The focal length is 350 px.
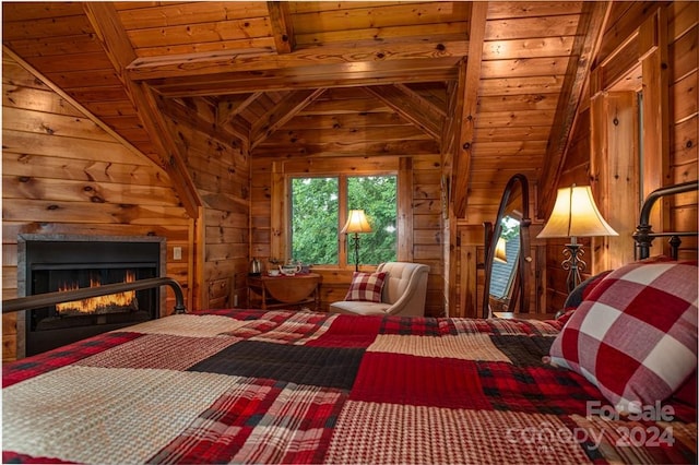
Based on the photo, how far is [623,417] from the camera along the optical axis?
70 cm

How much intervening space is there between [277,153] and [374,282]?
215cm

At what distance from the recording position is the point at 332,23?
2438 mm

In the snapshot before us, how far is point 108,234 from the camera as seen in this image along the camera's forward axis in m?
3.02

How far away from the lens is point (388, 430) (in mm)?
645

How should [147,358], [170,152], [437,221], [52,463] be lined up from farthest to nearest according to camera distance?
[437,221]
[170,152]
[147,358]
[52,463]

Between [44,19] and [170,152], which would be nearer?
[44,19]

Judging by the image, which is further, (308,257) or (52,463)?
(308,257)

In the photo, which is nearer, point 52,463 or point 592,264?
point 52,463

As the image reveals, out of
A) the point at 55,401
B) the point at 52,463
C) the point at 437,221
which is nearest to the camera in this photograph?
the point at 52,463

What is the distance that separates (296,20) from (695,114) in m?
2.26

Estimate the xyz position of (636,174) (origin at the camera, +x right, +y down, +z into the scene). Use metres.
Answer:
(1.75, -0.36, 2.16)

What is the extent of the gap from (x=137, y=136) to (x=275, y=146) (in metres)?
1.74

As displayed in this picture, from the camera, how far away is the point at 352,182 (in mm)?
4457

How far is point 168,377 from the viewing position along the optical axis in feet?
2.87

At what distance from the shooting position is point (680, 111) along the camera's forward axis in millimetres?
1567

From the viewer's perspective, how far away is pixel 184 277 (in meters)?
3.38

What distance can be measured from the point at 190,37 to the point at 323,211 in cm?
243

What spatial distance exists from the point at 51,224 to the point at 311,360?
2826mm

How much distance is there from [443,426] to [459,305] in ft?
9.87

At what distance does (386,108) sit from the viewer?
4.29m

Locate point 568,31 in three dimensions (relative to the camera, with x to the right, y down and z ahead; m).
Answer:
(1.44, -1.32, 2.33)

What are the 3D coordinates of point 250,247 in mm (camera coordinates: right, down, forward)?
(-1267, 189, 4543)
